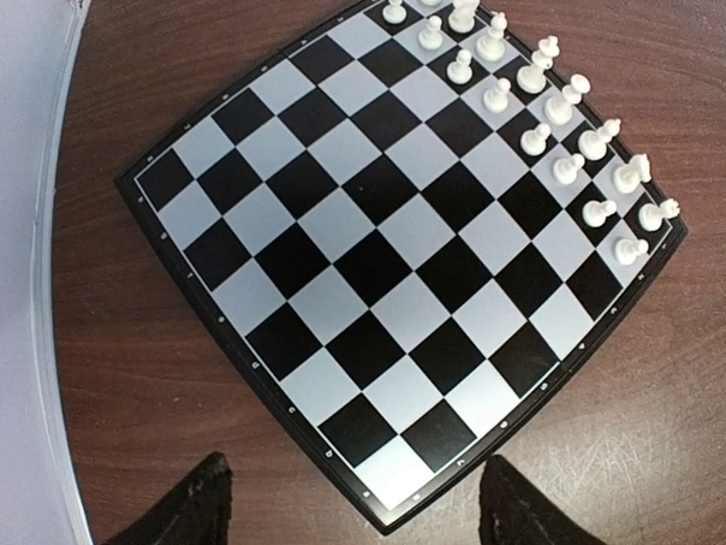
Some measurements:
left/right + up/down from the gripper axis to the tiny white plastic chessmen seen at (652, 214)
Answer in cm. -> The gripper should go 19.0 centimetres right and 3.2 centimetres up.
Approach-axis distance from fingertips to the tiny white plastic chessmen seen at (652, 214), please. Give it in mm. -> Estimated 143 millimetres.
